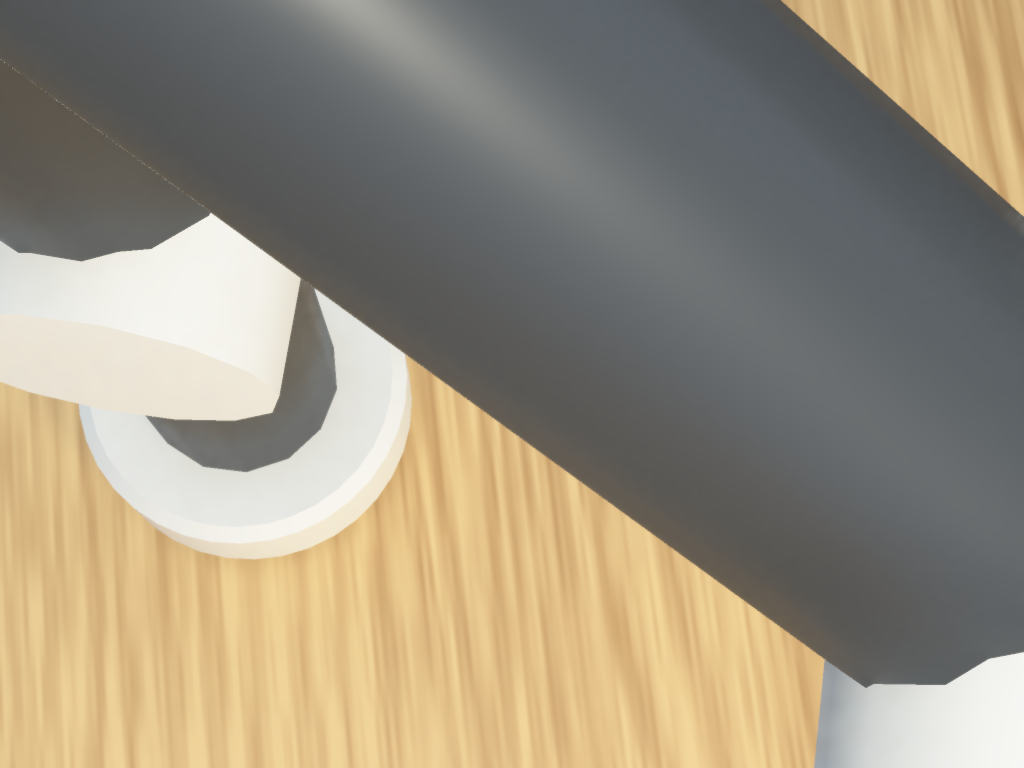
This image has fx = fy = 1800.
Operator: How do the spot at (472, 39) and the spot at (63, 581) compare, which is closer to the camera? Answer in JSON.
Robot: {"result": "spot at (472, 39)"}
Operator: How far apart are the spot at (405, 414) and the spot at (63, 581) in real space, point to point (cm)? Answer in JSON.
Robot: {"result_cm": 11.5}
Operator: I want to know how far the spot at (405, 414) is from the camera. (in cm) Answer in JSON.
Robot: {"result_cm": 53.0}
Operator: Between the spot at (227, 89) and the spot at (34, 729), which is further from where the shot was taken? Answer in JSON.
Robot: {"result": "spot at (34, 729)"}
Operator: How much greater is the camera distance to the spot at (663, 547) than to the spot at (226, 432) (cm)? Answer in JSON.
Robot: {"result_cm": 7.5}
